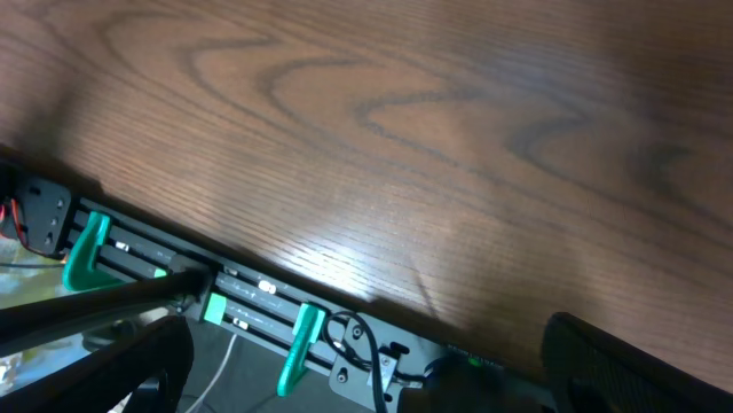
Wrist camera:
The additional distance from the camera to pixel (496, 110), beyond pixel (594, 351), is 9.3in.
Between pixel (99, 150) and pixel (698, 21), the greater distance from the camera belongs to pixel (99, 150).
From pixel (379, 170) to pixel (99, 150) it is 11.9in.
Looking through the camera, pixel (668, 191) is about 11.0in away.
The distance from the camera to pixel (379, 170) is 12.9in.
